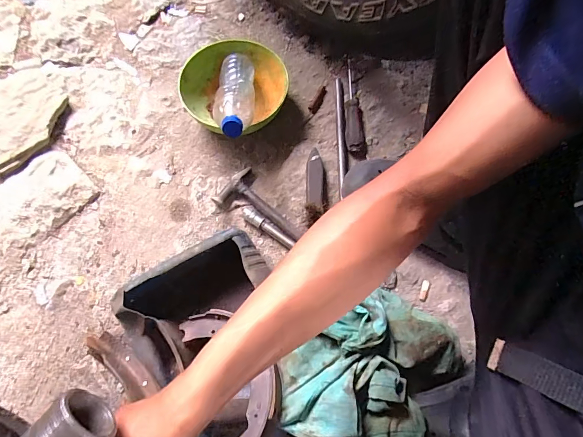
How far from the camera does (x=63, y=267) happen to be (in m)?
0.58

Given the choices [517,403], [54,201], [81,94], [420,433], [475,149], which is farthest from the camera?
[81,94]

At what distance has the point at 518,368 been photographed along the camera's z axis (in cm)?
34.9

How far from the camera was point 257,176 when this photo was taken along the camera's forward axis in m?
0.64

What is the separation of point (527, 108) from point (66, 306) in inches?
26.25

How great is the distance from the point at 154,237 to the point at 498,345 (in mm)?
531

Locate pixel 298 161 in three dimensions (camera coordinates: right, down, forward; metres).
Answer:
(0.012, -0.105, 0.639)

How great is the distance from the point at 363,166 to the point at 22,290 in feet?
2.02

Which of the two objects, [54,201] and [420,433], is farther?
[54,201]

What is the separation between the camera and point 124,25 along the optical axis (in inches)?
27.65

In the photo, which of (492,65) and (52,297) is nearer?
(492,65)

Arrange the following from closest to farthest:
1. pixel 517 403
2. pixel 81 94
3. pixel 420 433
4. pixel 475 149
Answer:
pixel 475 149, pixel 517 403, pixel 420 433, pixel 81 94

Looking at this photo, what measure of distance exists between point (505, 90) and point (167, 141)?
57.4 centimetres

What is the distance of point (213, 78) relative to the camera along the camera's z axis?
683 mm

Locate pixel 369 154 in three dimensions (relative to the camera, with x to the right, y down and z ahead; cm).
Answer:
(14.7, -12.1, 66.8)

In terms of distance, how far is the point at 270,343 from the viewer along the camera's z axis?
0.844 feet

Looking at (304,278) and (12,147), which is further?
(12,147)

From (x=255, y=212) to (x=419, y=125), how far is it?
35.2 centimetres

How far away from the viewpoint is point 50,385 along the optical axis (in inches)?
21.04

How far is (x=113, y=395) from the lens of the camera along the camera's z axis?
540 mm

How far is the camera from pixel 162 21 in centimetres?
70.1

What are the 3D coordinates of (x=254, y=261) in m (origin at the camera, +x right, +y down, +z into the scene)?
(-0.057, 0.067, 0.533)

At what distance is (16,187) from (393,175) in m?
0.65
